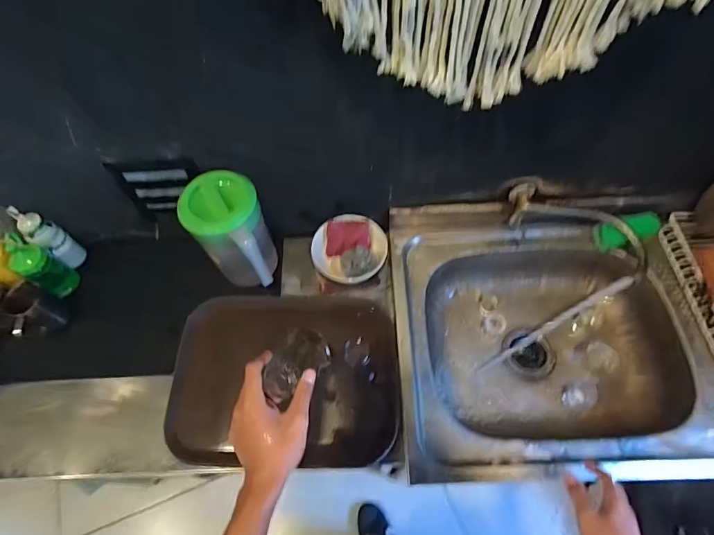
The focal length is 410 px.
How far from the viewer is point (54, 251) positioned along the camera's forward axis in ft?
2.71

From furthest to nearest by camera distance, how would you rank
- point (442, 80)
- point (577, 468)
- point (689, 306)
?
point (689, 306) → point (577, 468) → point (442, 80)

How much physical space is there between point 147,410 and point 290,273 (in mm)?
430

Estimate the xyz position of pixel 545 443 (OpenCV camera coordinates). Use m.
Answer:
(0.317, 0.295, 0.686)

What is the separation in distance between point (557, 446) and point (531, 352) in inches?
9.84

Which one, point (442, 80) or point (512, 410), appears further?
point (512, 410)

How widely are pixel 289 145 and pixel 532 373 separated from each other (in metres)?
0.68

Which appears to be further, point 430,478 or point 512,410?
point 512,410

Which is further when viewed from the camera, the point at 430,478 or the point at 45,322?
the point at 45,322

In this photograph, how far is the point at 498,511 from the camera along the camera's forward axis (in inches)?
50.01

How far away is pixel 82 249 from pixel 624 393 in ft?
3.87

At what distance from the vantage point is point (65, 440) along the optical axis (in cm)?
75.8

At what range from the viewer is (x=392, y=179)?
764 mm

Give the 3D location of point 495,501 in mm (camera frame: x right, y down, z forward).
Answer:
(436, 734, 1282)

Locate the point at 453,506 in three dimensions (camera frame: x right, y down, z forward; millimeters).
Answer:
(309, 763, 1306)

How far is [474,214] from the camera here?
0.84 m

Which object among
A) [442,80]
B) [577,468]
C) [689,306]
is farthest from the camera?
[689,306]

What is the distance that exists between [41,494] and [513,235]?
1.79 m

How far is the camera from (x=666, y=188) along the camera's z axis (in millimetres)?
780

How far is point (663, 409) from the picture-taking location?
78.3cm

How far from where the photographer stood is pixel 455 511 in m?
1.30

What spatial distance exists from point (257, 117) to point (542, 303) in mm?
755

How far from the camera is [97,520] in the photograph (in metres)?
1.48
